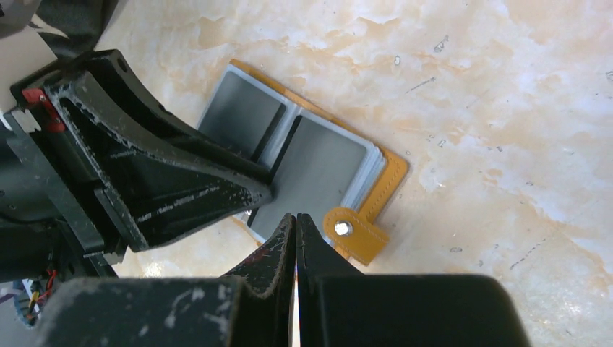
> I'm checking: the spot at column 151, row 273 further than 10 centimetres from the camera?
Yes
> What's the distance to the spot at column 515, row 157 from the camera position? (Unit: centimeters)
15.9 centimetres
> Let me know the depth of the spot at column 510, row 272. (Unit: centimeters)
15.6 centimetres
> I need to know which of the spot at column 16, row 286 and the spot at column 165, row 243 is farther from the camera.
The spot at column 16, row 286
